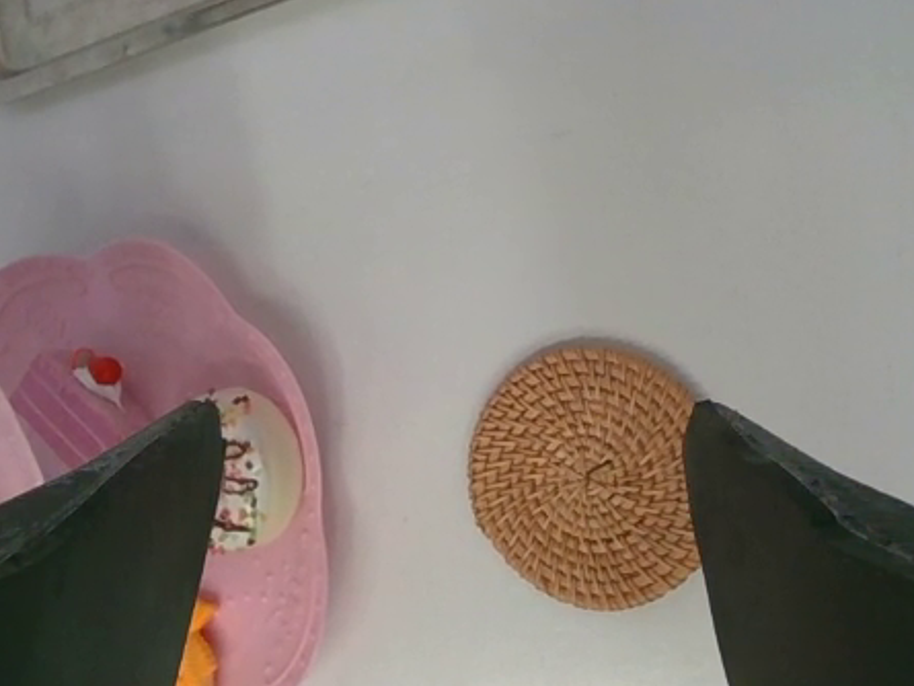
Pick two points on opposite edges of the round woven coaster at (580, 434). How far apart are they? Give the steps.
Real size ≈ 9.7 cm
Edge pixels: (578, 347), (585, 606)
Size in the image = √((585 - 578)² + (606 - 347)²) = 259 px
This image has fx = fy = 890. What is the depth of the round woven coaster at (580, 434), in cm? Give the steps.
Distance from the camera = focal length · real size / size in the image = 890 · 9.7 / 259 = 33.3 cm
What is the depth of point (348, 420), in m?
0.383
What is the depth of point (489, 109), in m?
0.360
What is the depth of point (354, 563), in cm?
37.9
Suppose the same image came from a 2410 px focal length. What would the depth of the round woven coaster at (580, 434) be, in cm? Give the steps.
Distance from the camera = focal length · real size / size in the image = 2410 · 9.7 / 259 = 90.3 cm
